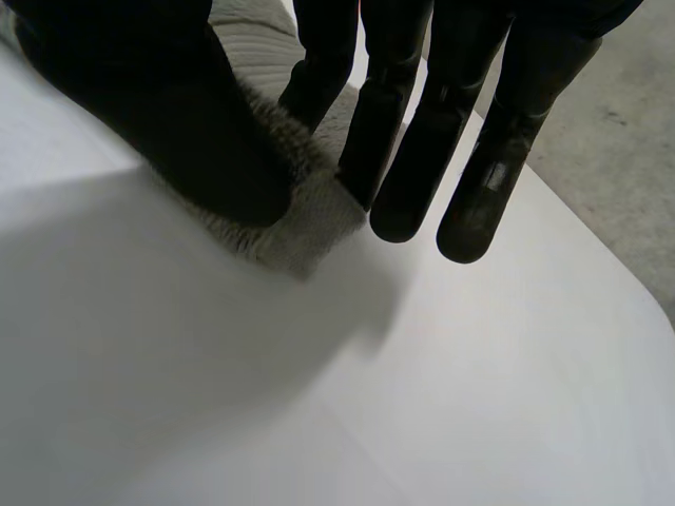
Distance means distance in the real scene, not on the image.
Going straight from point column 649, row 36 to point column 591, row 170 covers 15.6 centimeters.
Going straight from point column 615, row 172 to point column 554, row 158 covers 7.4 centimeters.
Going straight from point column 606, row 225 to point column 648, row 97 covers 16.0 centimeters.
In camera coordinates, point column 615, row 172 has a depth of 52.4 centimeters.
Relative to the camera, point column 648, row 97 sits at a depth of 48.4 centimeters.
